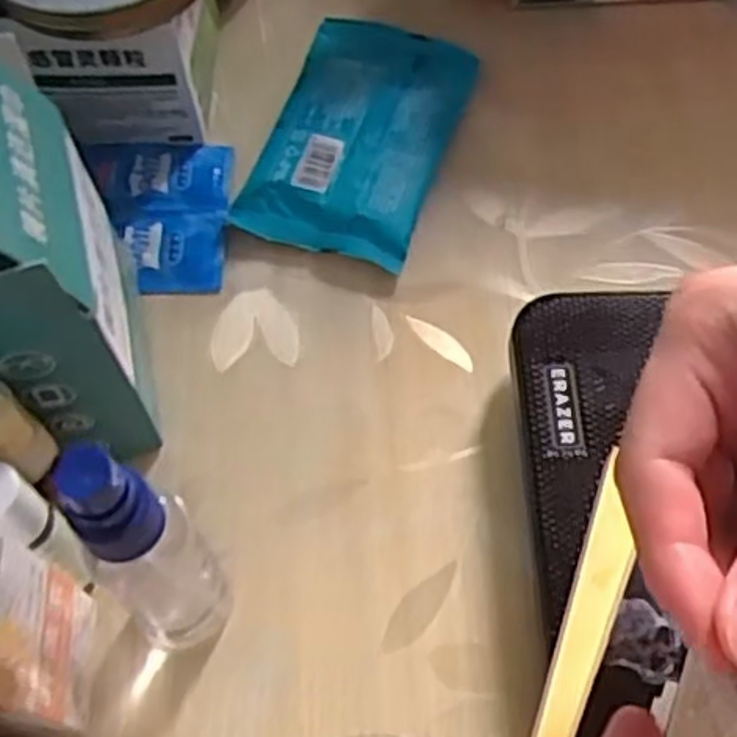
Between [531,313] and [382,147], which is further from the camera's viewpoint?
[382,147]

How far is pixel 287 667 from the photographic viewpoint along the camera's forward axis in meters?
0.35

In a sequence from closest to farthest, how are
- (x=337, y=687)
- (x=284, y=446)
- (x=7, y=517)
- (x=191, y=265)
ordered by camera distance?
(x=7, y=517) < (x=337, y=687) < (x=284, y=446) < (x=191, y=265)

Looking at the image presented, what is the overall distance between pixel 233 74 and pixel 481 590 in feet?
1.04

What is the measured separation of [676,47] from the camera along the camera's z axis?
0.48 m

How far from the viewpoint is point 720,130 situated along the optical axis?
45.9 cm

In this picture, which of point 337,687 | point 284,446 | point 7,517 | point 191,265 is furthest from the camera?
point 191,265

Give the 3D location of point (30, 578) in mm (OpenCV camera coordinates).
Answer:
(-97, 60, 291)

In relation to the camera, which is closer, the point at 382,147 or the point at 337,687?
the point at 337,687

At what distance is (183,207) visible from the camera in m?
0.43

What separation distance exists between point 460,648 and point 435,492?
58 millimetres

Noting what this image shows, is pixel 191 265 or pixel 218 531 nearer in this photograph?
pixel 218 531

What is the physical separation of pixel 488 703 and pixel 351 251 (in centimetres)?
19.0

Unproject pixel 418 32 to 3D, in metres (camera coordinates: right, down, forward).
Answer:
(0.025, -0.170, 0.479)

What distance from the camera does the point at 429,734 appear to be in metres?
0.33

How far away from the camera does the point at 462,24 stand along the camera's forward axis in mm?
476

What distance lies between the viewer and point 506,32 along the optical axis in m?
0.48

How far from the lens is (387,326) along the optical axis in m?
0.40

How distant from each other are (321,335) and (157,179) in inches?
4.29

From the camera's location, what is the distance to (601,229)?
16.57 inches

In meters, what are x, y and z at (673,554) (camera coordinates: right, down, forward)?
(0.065, 0.040, 0.203)

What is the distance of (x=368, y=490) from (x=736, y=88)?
0.28m

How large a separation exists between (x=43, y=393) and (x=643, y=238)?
10.01 inches
